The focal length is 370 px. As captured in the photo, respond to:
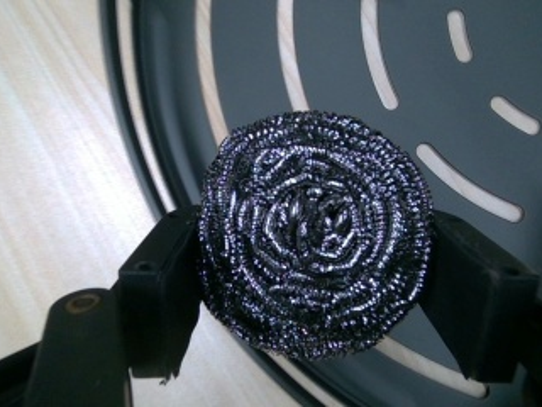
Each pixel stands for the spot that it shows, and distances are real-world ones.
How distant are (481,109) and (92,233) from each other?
0.193 m

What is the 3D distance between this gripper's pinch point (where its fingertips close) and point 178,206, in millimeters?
83

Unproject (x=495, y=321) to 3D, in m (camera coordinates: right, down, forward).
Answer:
(0.038, 0.020, 0.062)

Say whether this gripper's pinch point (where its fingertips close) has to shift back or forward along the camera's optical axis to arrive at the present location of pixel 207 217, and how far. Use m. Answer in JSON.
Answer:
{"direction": "back", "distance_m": 0.040}

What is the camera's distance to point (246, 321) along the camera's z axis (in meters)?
0.068

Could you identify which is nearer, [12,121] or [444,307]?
[444,307]

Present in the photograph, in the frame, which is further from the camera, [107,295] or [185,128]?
[185,128]

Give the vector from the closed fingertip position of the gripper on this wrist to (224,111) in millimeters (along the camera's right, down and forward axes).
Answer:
(-31, -53, 64)

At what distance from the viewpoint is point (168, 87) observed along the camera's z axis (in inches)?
6.99

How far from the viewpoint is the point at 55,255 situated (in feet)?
0.594

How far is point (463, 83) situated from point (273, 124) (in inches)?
5.35

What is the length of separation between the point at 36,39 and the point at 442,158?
20.8cm

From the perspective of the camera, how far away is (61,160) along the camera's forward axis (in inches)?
7.18

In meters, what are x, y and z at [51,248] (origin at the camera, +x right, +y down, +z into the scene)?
(-0.109, 0.022, 0.181)

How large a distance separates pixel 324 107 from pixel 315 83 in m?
0.012

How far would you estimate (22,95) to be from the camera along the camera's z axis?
185 mm

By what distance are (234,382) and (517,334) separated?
140mm

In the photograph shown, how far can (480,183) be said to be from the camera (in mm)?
166

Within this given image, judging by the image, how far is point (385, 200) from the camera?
69 mm

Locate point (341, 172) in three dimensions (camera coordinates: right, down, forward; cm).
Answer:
(1.3, -0.6, 6.9)

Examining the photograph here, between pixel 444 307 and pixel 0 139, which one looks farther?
pixel 0 139

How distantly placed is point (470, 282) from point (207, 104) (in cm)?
14.3

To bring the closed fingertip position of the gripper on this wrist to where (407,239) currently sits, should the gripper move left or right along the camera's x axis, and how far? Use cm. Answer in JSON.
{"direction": "right", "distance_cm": 1.7}

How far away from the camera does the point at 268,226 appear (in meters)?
0.068

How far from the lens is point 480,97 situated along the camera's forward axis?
6.59 inches
